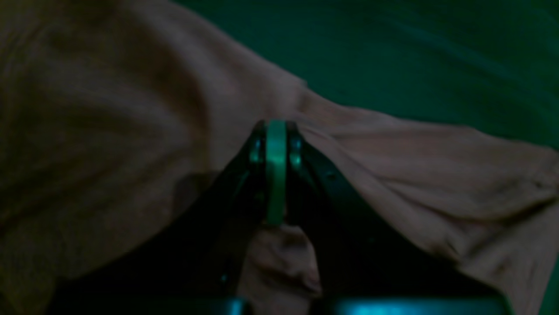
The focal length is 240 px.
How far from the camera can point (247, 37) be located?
0.440ft

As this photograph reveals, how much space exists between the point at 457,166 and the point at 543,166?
76 mm

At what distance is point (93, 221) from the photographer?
0.125 meters

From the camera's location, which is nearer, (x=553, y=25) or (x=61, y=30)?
(x=61, y=30)

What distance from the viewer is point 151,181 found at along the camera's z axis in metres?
0.128

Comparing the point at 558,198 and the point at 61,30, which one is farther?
the point at 558,198

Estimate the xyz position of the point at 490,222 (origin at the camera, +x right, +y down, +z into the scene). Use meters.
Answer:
(0.150, 0.046, 0.169)

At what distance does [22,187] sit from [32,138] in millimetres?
25

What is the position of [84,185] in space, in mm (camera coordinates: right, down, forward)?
(-101, 14, 123)

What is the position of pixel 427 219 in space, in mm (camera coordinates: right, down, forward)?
(97, 41, 156)

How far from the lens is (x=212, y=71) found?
0.128 metres

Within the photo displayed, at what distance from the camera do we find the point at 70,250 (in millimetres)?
124

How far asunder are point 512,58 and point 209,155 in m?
0.213

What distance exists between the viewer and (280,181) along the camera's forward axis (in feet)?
0.296

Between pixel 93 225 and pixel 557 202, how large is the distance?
31.7 centimetres

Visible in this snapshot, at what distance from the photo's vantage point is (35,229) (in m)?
0.120

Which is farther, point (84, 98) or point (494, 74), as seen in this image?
point (494, 74)

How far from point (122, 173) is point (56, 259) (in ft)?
0.182

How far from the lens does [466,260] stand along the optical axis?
0.167m

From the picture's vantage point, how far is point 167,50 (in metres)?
0.123

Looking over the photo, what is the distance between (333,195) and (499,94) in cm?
17.6
